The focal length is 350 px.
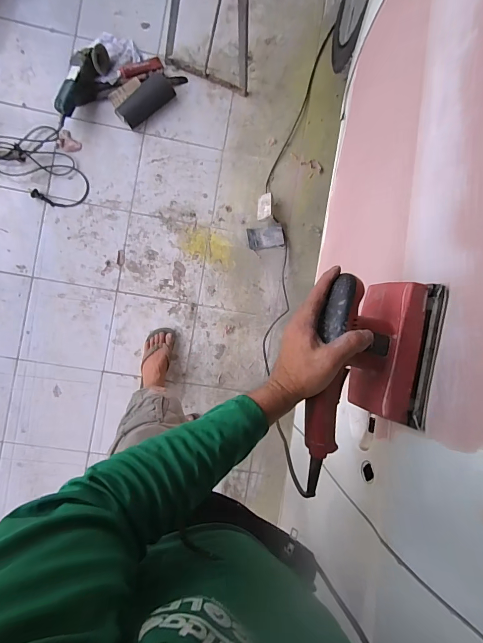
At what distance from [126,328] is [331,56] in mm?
1368

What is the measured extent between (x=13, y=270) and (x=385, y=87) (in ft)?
4.37

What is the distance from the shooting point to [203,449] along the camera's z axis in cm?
35.9

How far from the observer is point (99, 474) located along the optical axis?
32.8cm

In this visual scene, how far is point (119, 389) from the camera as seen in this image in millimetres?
1340

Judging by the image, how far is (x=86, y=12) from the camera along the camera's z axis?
4.453 ft

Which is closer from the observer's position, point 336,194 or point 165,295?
point 336,194

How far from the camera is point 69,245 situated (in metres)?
1.31

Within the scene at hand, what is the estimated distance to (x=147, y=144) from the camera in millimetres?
1344

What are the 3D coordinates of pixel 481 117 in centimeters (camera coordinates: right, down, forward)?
(31.8, -27.0, 45.7)

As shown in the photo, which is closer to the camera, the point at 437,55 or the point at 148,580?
the point at 148,580

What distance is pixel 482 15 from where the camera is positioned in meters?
0.49

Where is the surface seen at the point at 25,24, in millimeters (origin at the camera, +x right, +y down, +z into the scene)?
(-835, -1148, 1332)

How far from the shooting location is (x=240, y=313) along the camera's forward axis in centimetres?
137.4

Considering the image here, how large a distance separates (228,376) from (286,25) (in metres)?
1.51

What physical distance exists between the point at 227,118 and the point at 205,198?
13.15 inches

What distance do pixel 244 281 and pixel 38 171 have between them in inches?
34.79

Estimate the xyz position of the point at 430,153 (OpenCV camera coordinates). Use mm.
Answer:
(284, -252, 518)

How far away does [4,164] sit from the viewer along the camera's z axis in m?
1.30

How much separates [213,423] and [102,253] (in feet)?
3.72

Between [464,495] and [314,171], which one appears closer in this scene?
[464,495]

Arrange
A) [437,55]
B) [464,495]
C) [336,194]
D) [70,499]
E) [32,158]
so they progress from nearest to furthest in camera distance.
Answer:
[70,499]
[464,495]
[437,55]
[336,194]
[32,158]

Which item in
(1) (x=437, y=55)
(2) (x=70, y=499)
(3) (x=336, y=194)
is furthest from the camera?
(3) (x=336, y=194)
